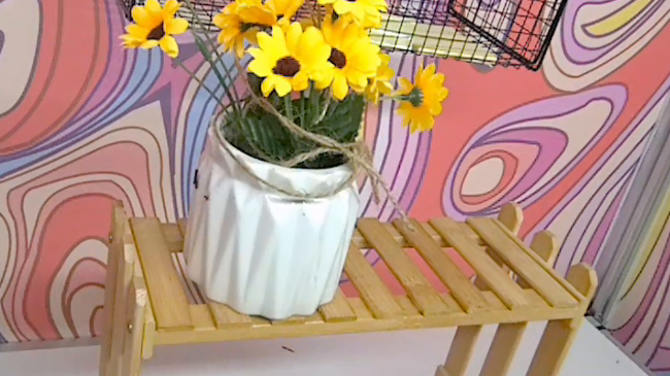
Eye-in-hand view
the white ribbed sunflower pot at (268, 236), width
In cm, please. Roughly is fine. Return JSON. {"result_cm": 8}
